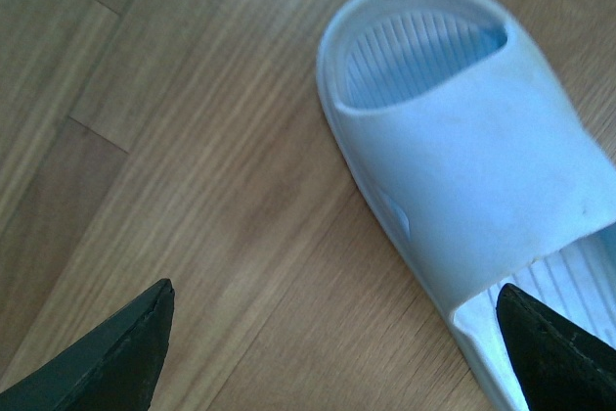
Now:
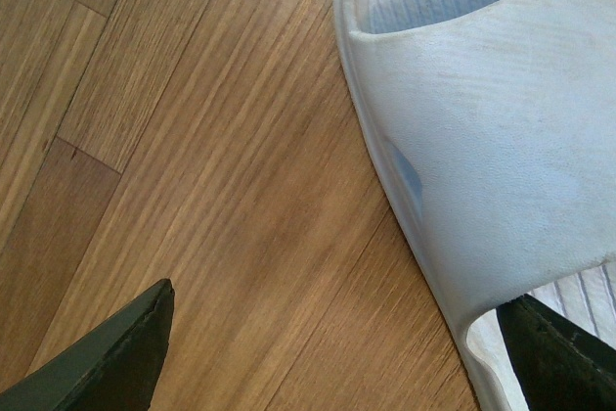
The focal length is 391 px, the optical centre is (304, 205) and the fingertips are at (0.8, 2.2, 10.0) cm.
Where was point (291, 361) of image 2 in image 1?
[269, 313]
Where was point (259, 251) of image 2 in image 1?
[246, 223]
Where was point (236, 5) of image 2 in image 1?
[236, 16]
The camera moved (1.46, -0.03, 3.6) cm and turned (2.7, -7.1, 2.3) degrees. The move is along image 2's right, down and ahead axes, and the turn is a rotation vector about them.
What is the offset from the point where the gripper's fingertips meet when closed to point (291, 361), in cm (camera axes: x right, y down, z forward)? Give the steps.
In image 1: (269, 313)
Lens distortion: small
With the camera's turn undone = (269, 313) rotated by (-2.7, 7.1, -2.3) degrees = (322, 333)
Disparity in x = 322 − 291 = 31 px
Pixels from centre = 322 − 304 = 18 px
Depth = (focal length × move right − pixels from centre × move ahead) ÷ disparity = (391 × 1.46 − 18 × 3.6) ÷ 31 = (570.86 − 64.8) ÷ 31 = 506.06 ÷ 31 = 16.3 cm
Right of the camera = (x − centre x) × depth ÷ focal length = (291 − 304) × 16.3 ÷ 391 = -0.5 cm
Down from the camera = (y − centre y) × depth ÷ focal length = (361 − 205) × 16.3 ÷ 391 = 6.5 cm
Offset = (right, down, depth) − fingertips = (-0.5, 6.5, 16.3) − (0.8, 2.2, 10.0) = (-1.3, 4.3, 6.3) cm
Between the fingers? no
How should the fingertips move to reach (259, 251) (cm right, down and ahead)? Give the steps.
In image 1: (246, 223)
Lens distortion: small
With the camera's turn undone = (246, 223) rotated by (-2.7, 7.1, -2.3) degrees = (296, 243)
Disparity in x = 296 − 259 = 37 px
Pixels from centre = 296 − 304 = -8 px
Depth = (focal length × move right − pixels from centre × move ahead) ÷ disparity = (391 × 1.46 − (-8) × 3.6) ÷ 37 = (570.86 − (-28.8)) ÷ 37 = 599.66 ÷ 37 = 16.2 cm
Right of the camera = (x − centre x) × depth ÷ focal length = (259 − 304) × 16.2 ÷ 391 = -1.9 cm
Down from the camera = (y − centre y) × depth ÷ focal length = (251 − 205) × 16.2 ÷ 391 = 1.9 cm
Offset = (right, down, depth) − fingertips = (-1.9, 1.9, 16.2) − (0.8, 2.2, 10.0) = (-2.7, -0.3, 6.2) cm
Between the fingers? no
